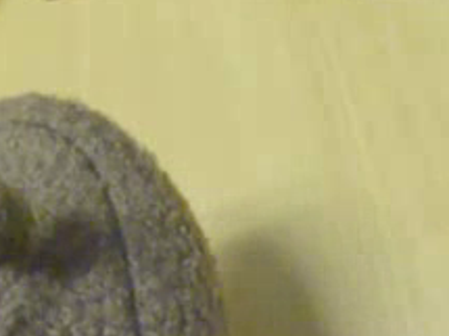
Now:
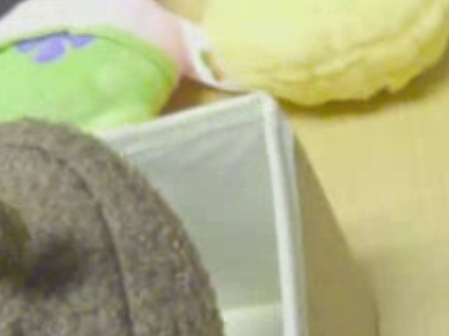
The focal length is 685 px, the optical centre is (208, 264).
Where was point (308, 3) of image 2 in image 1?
out of view
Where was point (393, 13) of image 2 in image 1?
out of view
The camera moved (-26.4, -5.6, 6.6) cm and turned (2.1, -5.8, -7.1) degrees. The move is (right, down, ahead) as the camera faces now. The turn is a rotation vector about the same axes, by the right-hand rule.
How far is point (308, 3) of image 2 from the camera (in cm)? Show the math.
Match in image 1: out of view, so can't triangulate
Estimated depth ~ 35.5 cm
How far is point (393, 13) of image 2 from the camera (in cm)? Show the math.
Match in image 1: out of view, so can't triangulate
Estimated depth ~ 34.2 cm
